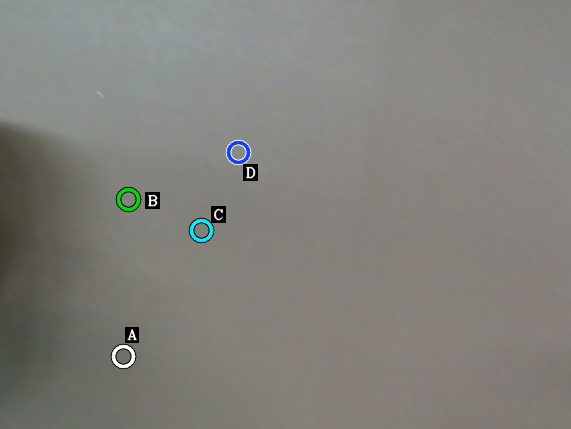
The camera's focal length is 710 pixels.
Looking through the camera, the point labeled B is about 621 mm away.
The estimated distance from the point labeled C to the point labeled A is 132 mm.
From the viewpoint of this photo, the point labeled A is 634 mm away.
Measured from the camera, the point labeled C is 610 mm away.
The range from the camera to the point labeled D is 599 mm.
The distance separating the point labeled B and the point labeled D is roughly 101 mm.
